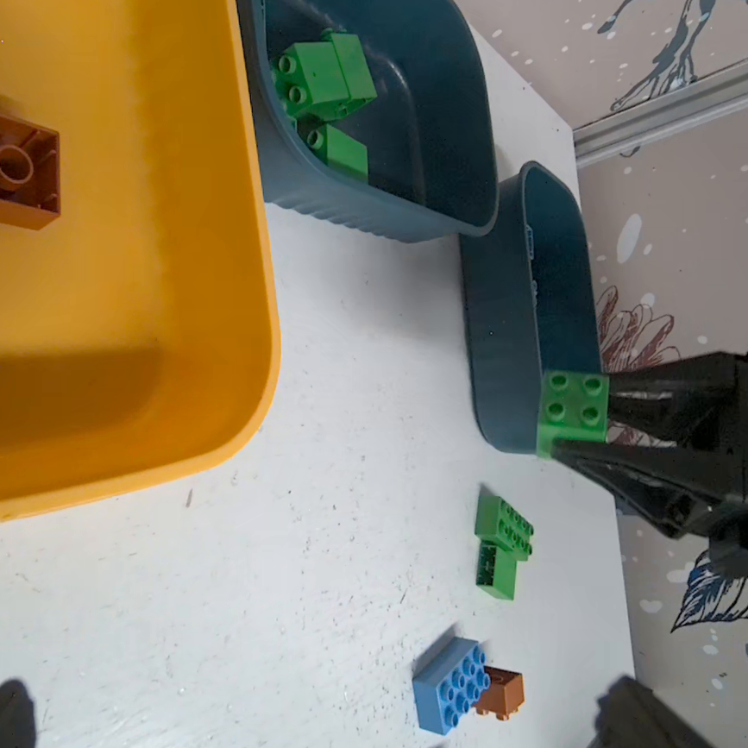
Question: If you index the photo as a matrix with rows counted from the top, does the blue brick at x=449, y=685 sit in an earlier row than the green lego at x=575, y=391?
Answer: No.

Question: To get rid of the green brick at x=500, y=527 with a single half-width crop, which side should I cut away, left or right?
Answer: Right.

